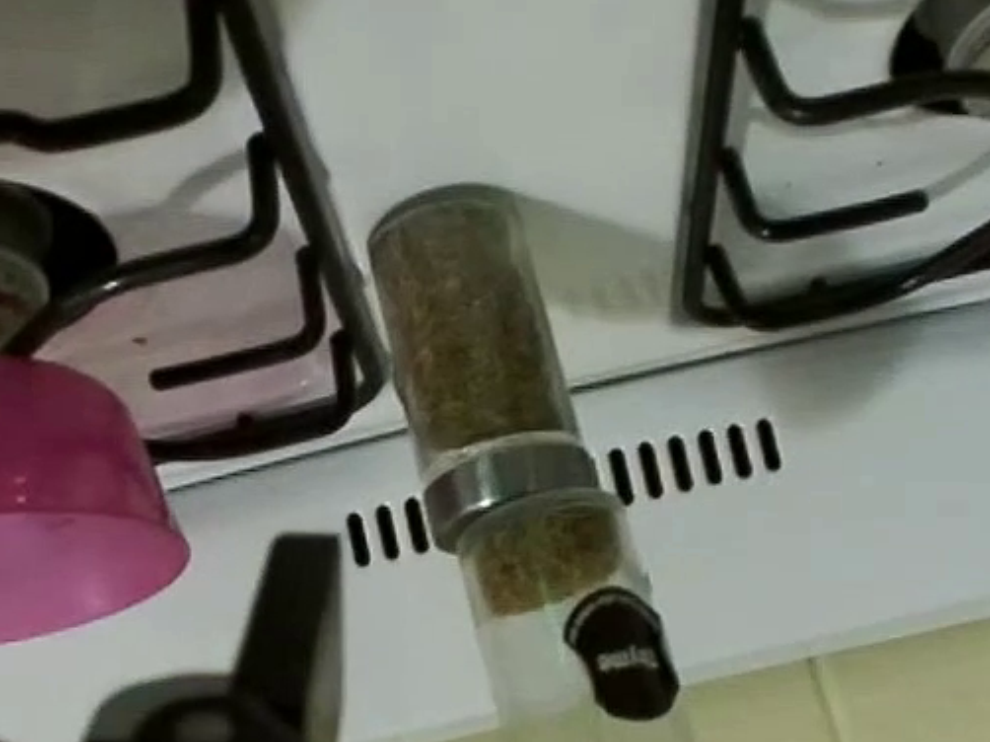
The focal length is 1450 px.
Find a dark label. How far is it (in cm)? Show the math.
Pixel: (612, 630)
Endpoints: (594, 593), (656, 717)
Span in the image = sqrt((656 - 594)^2 + (717 - 593)^2) = 139 px
Real span: about 3.2 cm
Depth = focal length * real span / span in the image = 1450 * 3.2 / 139 = 33.4 cm
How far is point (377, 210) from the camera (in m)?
0.415
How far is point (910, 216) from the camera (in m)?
0.472
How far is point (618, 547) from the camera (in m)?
0.355
